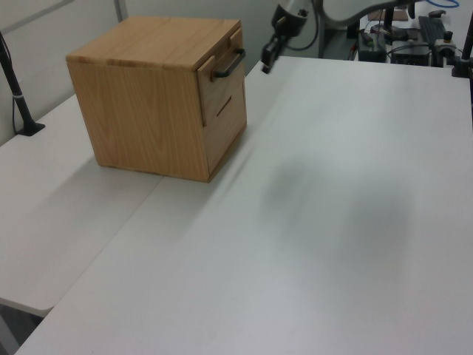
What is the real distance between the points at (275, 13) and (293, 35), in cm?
6.4
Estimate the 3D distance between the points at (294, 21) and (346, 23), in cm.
15.7
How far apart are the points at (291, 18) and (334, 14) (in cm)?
15.8
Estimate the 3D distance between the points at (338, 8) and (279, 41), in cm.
21.1
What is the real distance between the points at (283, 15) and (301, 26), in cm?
4.9
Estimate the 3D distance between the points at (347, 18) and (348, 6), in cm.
2.6
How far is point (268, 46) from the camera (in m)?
1.051
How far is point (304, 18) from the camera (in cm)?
103.1
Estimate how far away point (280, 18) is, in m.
1.020
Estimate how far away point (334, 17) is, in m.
0.878
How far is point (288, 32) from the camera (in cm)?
103.4
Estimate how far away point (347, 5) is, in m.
0.855
